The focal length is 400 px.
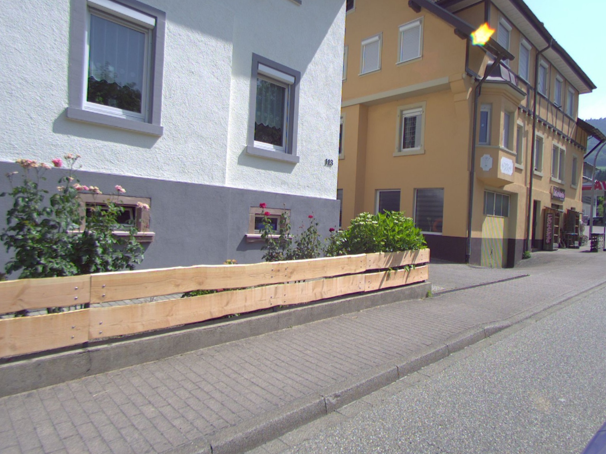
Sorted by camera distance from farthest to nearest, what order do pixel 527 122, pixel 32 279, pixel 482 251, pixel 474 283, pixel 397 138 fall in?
pixel 527 122 → pixel 397 138 → pixel 482 251 → pixel 474 283 → pixel 32 279

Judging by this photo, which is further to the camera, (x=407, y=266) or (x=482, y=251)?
(x=482, y=251)

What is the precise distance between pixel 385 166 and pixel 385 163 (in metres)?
0.14

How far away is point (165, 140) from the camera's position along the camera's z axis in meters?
6.05

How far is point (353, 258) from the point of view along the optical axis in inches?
223

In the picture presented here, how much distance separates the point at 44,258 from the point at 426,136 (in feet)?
41.5

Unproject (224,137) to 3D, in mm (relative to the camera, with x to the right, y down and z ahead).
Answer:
(-1328, -1463, 6724)

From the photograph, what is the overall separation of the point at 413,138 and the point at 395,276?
13475mm

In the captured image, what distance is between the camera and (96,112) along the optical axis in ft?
17.4

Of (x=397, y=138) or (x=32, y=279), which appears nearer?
(x=32, y=279)

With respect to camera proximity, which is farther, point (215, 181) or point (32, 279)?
point (215, 181)

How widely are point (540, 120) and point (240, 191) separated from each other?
15643 millimetres

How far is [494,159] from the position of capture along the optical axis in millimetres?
13076

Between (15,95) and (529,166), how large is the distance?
17425mm

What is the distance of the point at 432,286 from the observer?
8.07 metres

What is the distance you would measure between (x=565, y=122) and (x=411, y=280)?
17606 mm

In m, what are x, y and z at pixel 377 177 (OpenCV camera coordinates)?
(2.91, -1.85, 15.37)

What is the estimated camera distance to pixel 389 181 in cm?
1498

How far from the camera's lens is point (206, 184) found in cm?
644

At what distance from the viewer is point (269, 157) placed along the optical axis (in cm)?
755

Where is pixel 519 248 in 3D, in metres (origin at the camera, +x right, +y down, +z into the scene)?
(8.73, 0.83, 15.92)

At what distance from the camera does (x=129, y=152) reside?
18.7ft

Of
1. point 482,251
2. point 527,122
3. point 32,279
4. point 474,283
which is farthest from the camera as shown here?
point 527,122
